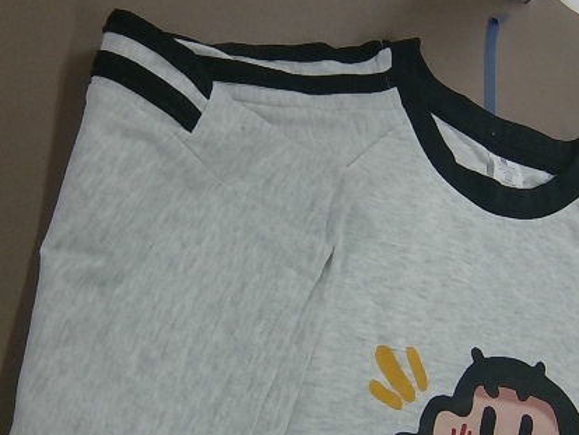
<question>Does point (476,379) appear deeper in the image than point (232,277)? Answer yes or no.</question>
<answer>Yes</answer>
<question>how far point (232,277) from point (470,309)
Report lengths in mm. Digits only.</question>
<answer>147</answer>
<question>Give the depth of point (374,95) relative to the camera. Report lengths in mm. Digits only.</question>
<answer>385</answer>
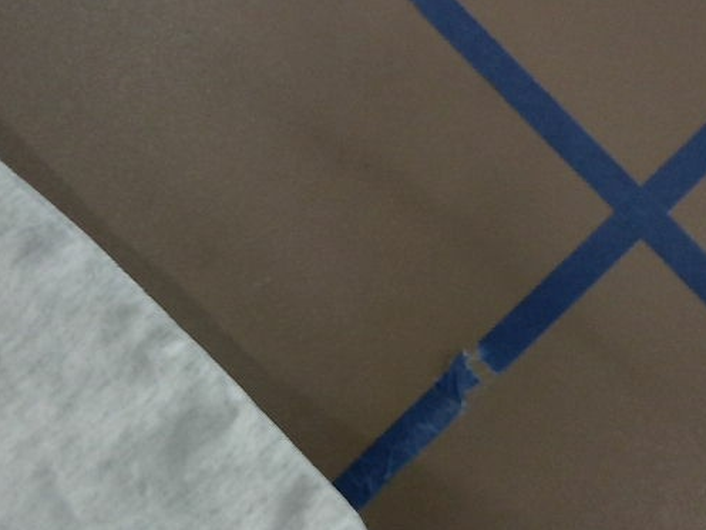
<question>how far point (535,17) from point (530,44)
Report lengths in mm. Digits only.</question>
<answer>8</answer>
<question>Give the depth of point (162,0) relative to the camera. Report lengths in mm. Digits only.</question>
<answer>187</answer>
